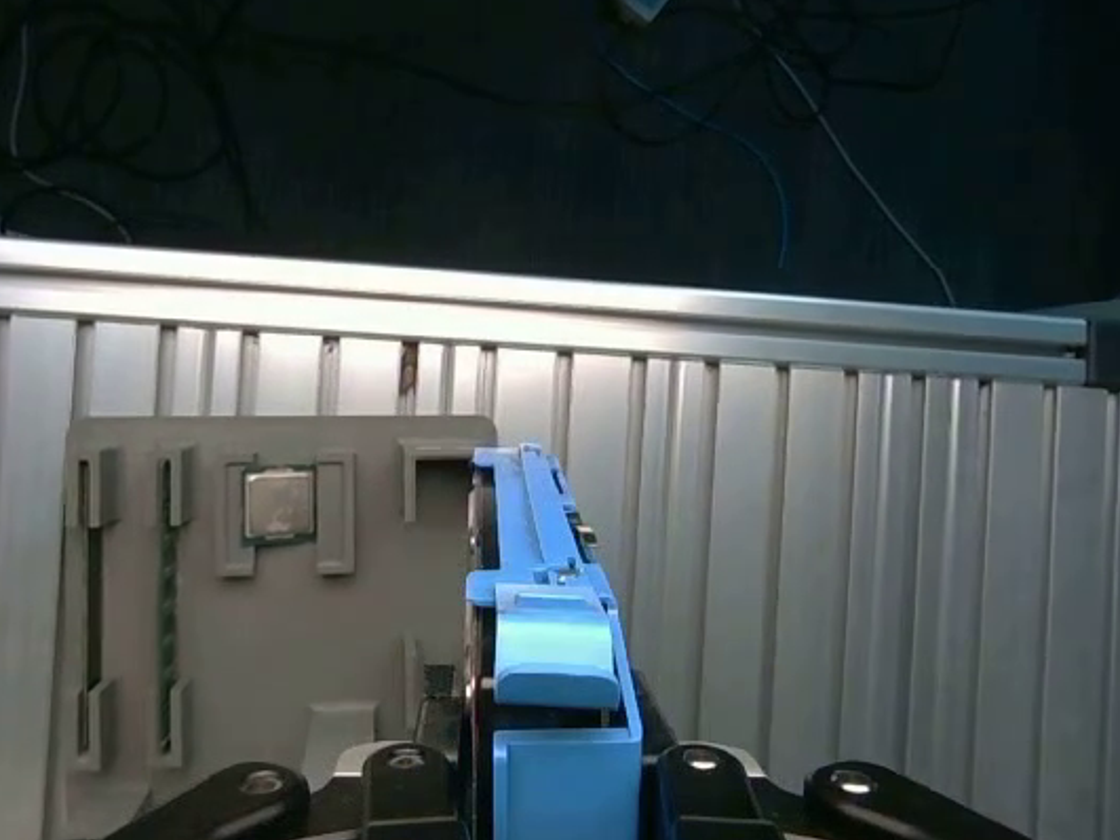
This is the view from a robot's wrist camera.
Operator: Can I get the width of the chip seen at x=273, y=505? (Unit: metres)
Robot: 0.034 m
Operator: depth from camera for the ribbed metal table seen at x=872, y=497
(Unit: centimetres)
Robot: 45.4 cm
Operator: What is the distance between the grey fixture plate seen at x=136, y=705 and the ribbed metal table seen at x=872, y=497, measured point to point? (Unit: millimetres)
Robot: 393 mm
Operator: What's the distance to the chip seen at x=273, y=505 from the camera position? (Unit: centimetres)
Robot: 40.1 cm
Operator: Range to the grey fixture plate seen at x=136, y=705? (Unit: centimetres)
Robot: 39.5 cm
